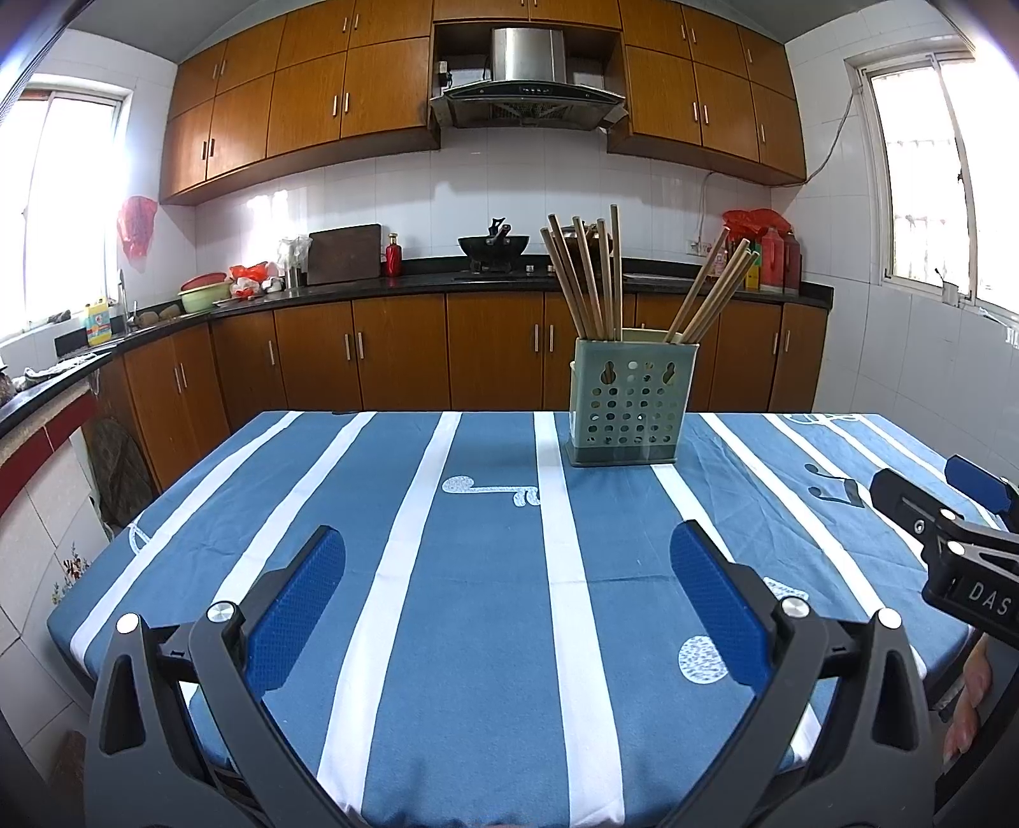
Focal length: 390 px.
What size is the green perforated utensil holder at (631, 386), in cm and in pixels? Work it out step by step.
Real size ≈ 15.2 cm
Opposite edges: (628, 463), (636, 329)
Apparent size = √((636 - 628)² + (463 - 329)²) = 134 px
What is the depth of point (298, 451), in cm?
44.8
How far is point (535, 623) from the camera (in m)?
0.232
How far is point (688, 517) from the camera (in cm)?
33.1
